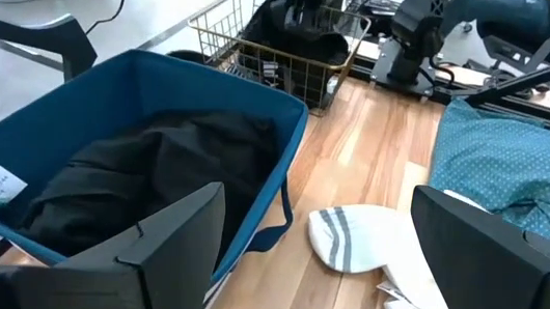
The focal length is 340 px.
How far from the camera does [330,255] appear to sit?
0.41m

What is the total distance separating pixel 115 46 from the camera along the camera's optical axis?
2382mm

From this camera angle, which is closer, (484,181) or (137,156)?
(137,156)

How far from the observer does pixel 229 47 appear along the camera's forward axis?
0.73 meters

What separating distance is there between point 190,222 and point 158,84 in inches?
18.16

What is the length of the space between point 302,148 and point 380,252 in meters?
0.22

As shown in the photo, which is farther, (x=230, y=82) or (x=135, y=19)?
(x=135, y=19)

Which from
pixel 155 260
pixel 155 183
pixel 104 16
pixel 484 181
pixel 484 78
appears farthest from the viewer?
pixel 104 16

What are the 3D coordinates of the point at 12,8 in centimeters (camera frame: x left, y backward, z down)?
(202.5, -263.1, -112.9)

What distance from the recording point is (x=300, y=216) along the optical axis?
466 mm

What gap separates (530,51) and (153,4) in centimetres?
284.2

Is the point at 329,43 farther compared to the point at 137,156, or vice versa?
the point at 329,43

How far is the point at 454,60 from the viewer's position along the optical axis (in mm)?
2502

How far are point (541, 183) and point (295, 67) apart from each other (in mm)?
402

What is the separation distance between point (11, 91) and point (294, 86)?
2.04m

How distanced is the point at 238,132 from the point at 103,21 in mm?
2717

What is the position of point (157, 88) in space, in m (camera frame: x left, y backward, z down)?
(0.175, -0.503, -0.098)

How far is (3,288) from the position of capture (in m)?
0.04

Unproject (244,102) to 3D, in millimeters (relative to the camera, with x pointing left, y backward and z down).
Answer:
(42, -463, -72)

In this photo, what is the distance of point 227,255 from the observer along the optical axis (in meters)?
0.28

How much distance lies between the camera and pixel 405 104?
2.232ft

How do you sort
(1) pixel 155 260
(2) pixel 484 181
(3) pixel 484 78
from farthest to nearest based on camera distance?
(3) pixel 484 78, (2) pixel 484 181, (1) pixel 155 260

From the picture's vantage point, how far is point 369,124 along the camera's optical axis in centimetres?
62.4
